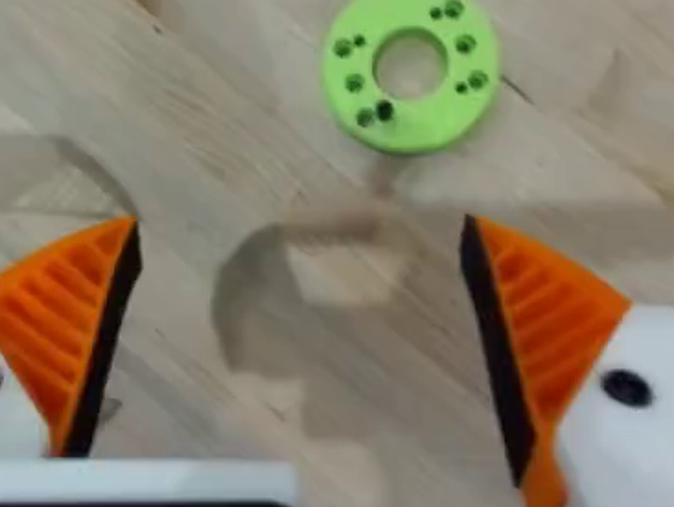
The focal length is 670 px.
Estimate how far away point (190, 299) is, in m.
0.369
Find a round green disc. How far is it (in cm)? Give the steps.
Pixel: (400, 10)
Endpoints: (323, 67), (498, 67)
Span in the image = 498 − 323 = 175 px
Real span ≈ 8.8 cm
Depth = focal length × real span / span in the image = 670 × 8.8 / 175 = 33.7 cm
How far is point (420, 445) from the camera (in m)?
0.353
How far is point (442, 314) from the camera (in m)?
0.354
